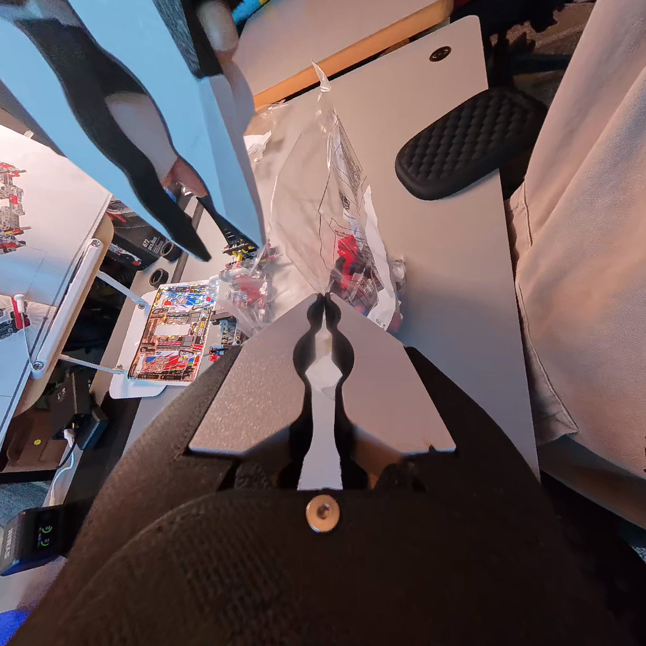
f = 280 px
| point (465, 449) distance from viewpoint | 6.5 cm |
| the light grey table located at (457, 262) distance from viewpoint | 34.1 cm |
| point (611, 250) distance from viewpoint | 19.5 cm |
| point (577, 470) distance from viewpoint | 26.6 cm |
| point (277, 240) distance from viewpoint | 50.3 cm |
| point (280, 5) distance from viewpoint | 80.7 cm |
| closer: point (118, 288) or point (346, 642) | point (346, 642) |
| real distance the light grey table located at (457, 262) to point (277, 240) | 30.4 cm |
